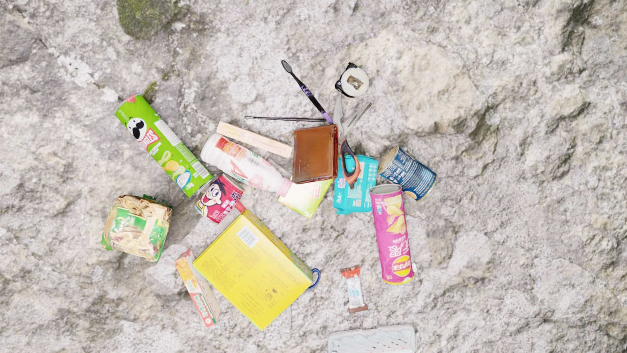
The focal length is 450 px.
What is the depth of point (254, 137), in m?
0.94
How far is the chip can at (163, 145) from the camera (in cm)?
94.0
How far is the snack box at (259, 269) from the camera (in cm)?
96.1
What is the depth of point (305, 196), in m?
0.98
